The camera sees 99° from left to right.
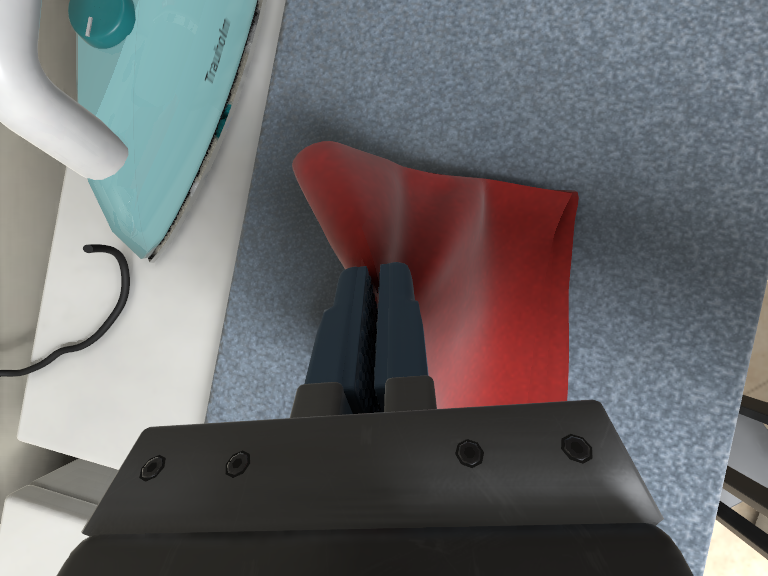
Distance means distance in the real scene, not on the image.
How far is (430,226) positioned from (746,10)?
0.270 meters

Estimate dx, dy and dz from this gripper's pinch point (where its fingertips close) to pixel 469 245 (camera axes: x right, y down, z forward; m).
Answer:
(0.052, -0.031, 0.063)

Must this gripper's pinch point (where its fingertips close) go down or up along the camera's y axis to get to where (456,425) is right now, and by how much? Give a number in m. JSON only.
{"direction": "down", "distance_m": 0.020}

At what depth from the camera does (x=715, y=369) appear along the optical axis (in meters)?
0.221

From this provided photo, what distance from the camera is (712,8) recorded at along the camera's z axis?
8.77 inches

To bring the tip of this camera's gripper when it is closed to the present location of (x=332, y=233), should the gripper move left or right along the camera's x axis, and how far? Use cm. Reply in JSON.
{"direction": "left", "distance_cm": 2.1}

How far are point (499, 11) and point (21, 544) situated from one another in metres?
0.609

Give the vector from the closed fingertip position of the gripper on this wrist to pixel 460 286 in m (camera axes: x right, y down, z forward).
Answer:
(0.046, -0.007, 0.061)

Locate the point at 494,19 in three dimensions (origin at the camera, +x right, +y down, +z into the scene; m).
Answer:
(0.081, -0.196, 0.239)

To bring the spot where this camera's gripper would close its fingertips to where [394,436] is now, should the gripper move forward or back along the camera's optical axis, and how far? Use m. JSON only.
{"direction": "back", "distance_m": 0.070}

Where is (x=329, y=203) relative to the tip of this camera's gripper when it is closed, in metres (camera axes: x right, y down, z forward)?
(-0.022, -0.041, 0.007)

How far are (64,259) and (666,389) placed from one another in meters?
0.500

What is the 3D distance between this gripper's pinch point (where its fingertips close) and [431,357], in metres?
0.072

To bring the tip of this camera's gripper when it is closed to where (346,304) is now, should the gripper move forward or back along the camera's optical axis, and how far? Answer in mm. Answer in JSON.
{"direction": "back", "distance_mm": 28}

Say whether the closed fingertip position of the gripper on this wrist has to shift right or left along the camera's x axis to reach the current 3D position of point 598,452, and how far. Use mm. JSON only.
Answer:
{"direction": "right", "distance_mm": 37}

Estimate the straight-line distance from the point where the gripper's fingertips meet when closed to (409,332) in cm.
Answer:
4.3

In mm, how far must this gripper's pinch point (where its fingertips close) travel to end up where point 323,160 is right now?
69

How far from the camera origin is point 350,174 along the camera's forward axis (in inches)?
5.64

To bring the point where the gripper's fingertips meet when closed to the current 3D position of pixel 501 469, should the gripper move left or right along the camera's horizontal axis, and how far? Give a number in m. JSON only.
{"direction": "right", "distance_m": 0.021}

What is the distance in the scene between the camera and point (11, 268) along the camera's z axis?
310 mm
